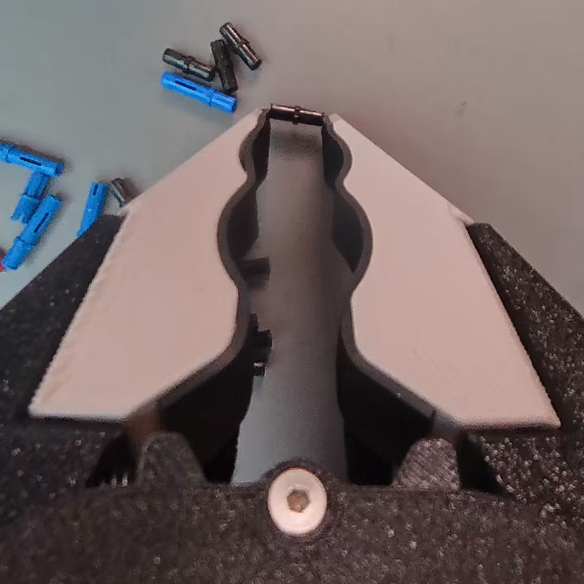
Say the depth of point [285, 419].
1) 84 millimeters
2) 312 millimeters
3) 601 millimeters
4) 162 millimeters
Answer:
4
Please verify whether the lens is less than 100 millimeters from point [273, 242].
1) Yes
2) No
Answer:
2
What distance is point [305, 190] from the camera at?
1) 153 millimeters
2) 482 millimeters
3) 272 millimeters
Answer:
1
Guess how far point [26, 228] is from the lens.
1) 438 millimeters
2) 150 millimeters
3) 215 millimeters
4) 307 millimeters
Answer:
2
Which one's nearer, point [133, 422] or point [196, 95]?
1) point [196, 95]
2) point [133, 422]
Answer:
2
